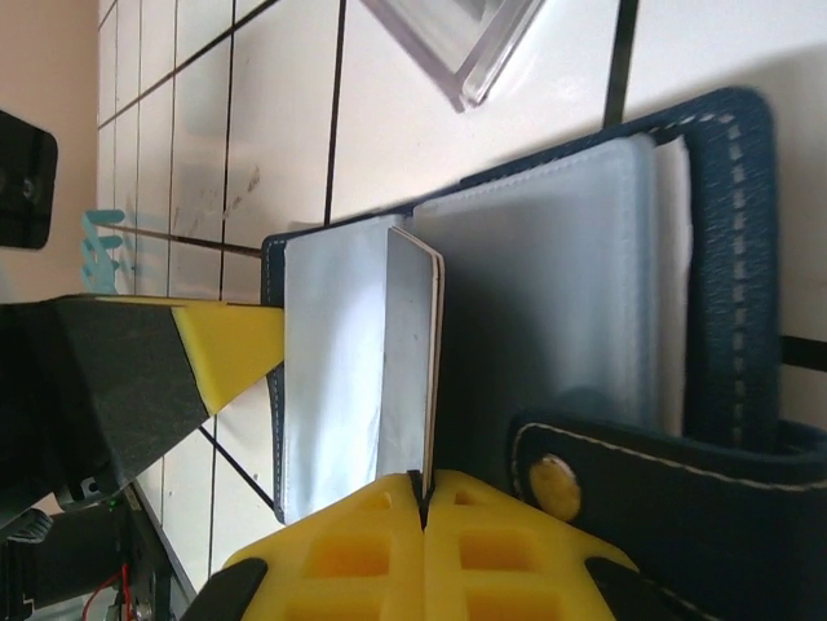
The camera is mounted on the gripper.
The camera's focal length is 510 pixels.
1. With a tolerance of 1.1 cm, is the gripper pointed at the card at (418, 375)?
Nope.
